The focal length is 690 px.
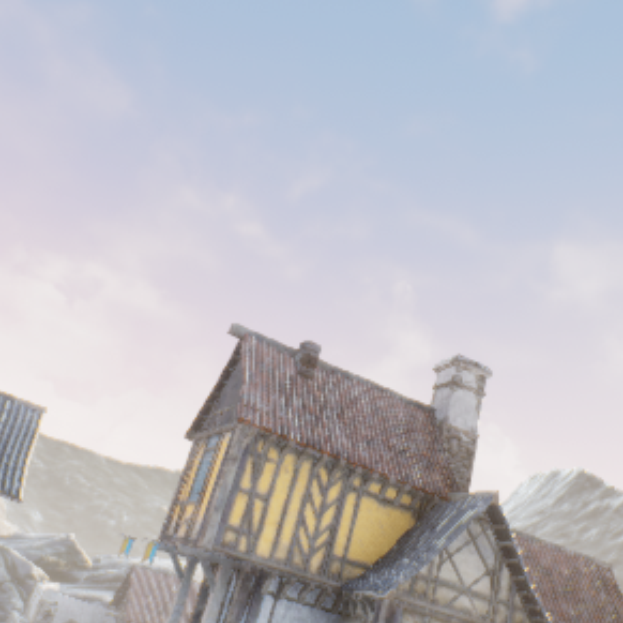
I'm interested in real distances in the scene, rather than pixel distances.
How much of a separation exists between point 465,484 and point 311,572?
6341mm

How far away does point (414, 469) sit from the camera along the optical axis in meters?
19.5

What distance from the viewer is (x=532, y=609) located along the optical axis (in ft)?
57.1

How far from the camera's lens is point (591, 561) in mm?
22333

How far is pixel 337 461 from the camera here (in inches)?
719

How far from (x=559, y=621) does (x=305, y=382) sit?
387 inches

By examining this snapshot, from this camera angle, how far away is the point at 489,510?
1776 cm

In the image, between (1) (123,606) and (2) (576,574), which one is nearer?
(2) (576,574)

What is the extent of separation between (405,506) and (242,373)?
5.78 meters

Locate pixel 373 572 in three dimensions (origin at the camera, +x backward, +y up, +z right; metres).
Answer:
(-17.69, -6.63, 1.66)

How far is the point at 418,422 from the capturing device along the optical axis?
21.7m

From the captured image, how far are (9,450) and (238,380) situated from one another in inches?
326

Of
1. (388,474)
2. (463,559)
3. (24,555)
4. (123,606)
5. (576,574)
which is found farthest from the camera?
(24,555)

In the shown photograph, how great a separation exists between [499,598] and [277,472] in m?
6.44

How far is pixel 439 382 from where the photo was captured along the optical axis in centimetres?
2320

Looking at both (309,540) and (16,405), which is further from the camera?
(16,405)

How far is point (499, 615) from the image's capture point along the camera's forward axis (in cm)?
1728

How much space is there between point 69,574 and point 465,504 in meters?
53.1

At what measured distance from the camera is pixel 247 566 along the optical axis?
17585 millimetres

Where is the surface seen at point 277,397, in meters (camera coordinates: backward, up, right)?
(-18.84, -2.34, -0.84)

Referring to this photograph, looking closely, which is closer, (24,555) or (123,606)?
(123,606)

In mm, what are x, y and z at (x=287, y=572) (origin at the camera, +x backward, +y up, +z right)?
(-17319, -6436, -489)

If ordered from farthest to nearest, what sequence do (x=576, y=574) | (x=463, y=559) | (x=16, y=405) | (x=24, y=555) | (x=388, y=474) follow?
1. (x=24, y=555)
2. (x=16, y=405)
3. (x=576, y=574)
4. (x=388, y=474)
5. (x=463, y=559)
